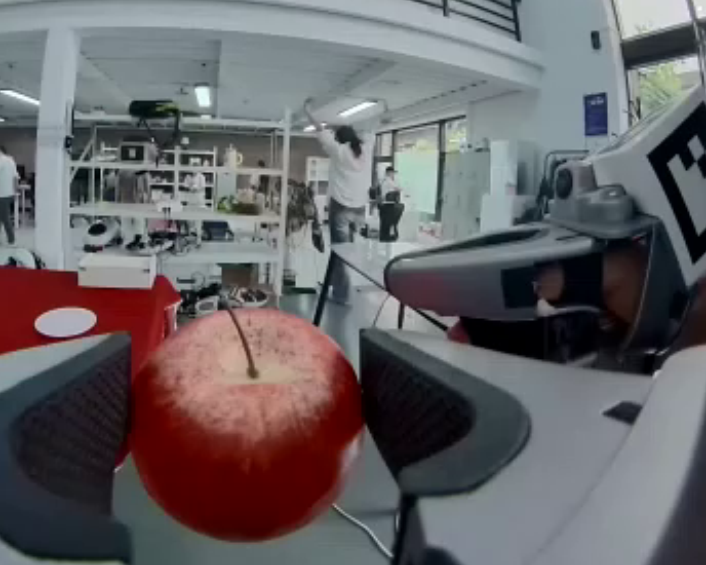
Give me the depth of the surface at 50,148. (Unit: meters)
Close to 1.55 m.
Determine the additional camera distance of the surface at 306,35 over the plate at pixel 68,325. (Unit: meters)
That's about 1.55 m.
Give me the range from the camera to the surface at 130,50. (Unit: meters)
Somewhere near 2.28 m.
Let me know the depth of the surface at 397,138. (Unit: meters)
About 6.88 m.
